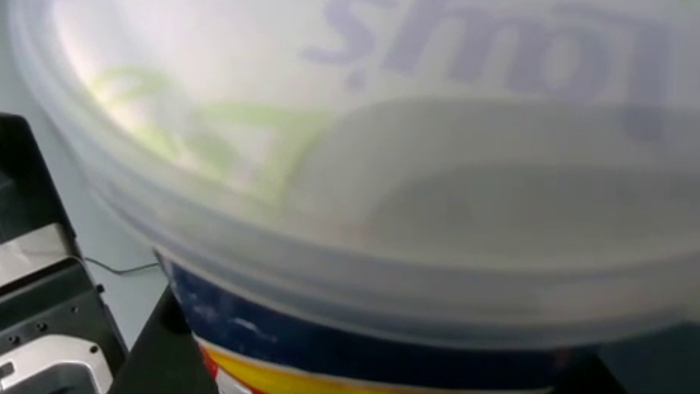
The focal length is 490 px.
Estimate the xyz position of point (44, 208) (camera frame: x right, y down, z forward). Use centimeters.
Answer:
(-31.6, 1.2, 48.3)

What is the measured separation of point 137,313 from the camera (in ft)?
4.066

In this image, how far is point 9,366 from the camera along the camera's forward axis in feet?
1.314

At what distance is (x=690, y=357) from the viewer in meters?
0.259

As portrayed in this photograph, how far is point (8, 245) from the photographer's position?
45.1 centimetres

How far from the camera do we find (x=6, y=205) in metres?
0.478

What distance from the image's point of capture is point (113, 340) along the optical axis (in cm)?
43.1

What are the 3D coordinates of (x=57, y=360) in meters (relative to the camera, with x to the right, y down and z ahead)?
(-0.254, 0.143, 0.406)

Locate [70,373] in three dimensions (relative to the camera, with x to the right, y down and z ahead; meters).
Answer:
(-0.245, 0.155, 0.408)

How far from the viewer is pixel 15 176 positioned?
1.639 ft

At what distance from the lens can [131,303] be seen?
1.257 metres

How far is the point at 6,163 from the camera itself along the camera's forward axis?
1.657ft
